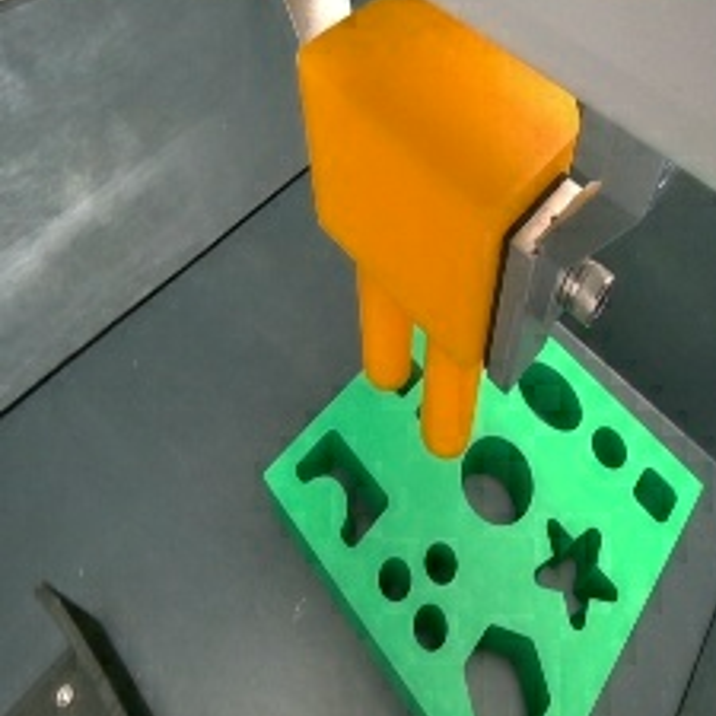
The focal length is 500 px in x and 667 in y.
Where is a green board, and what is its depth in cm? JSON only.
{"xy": [539, 552], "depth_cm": 33.7}
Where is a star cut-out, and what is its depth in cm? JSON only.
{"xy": [574, 568], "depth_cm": 38.0}
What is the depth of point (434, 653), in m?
0.306
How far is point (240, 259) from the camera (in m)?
0.498
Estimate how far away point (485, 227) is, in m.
0.109
